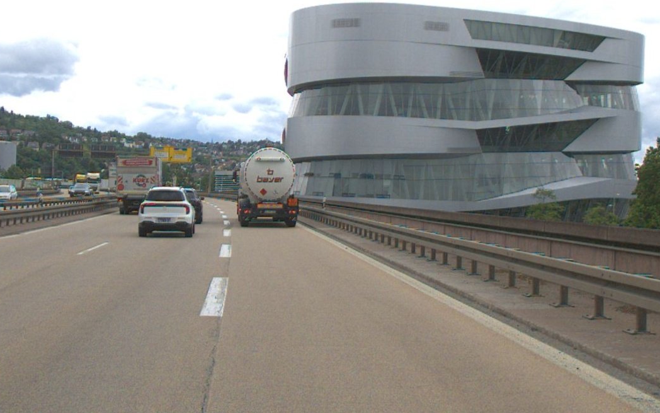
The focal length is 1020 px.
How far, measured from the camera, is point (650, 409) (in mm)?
7756

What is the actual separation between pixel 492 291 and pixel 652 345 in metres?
5.28

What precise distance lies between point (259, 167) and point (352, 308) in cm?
3046

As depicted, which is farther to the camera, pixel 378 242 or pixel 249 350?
pixel 378 242

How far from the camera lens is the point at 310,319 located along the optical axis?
12668 mm

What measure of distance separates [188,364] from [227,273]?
33.3ft

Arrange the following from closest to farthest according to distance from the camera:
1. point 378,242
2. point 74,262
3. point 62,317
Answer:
point 62,317 → point 74,262 → point 378,242

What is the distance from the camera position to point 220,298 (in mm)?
14858

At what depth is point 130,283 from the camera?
1687cm

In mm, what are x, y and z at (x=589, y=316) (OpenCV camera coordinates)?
(3143, 1269, 12769)

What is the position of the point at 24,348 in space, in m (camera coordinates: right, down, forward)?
(-3.03, 1.34, 9.88)

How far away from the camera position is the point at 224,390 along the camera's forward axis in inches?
315

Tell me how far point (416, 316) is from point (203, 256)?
1152 centimetres

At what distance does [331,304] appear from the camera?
14402mm

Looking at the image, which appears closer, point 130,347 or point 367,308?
point 130,347

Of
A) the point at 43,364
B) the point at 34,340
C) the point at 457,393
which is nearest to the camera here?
the point at 457,393

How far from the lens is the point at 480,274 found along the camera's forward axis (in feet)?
62.0

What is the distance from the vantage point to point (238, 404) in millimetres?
7438

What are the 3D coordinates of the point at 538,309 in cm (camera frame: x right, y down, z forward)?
(266, 126, 1345)

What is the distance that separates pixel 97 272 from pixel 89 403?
11800 millimetres

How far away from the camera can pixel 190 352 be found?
9.83 meters

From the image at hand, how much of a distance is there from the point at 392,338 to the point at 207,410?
13.4ft

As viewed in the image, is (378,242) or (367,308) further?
(378,242)
